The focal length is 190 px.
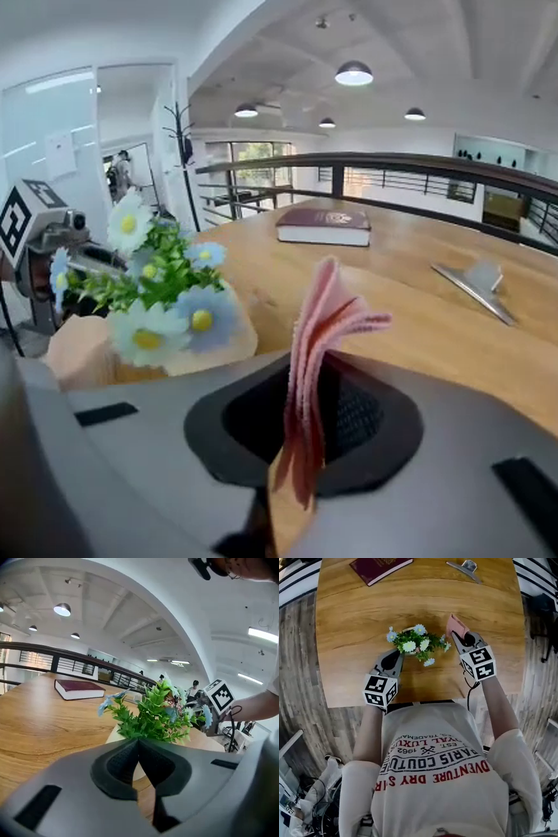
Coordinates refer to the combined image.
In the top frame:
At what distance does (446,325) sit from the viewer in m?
0.20

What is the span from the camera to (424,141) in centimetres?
356.2

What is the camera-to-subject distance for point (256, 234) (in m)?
0.51

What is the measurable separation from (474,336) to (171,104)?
2.94m

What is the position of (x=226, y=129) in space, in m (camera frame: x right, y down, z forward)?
(-1.562, -3.918, 4.298)

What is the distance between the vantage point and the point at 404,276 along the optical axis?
29.5cm

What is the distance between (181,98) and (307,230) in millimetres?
2527

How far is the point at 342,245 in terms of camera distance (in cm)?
41.4

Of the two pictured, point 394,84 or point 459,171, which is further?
point 394,84

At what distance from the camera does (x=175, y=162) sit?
205.8cm

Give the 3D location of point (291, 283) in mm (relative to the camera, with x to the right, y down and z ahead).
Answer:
(19, 8, 317)

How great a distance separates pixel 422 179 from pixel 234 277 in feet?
20.18

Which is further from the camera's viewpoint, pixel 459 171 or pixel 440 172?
pixel 440 172

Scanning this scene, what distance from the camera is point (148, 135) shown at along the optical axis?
10.111 feet

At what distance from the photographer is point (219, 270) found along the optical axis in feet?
1.23

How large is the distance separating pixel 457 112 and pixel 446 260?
19.522ft
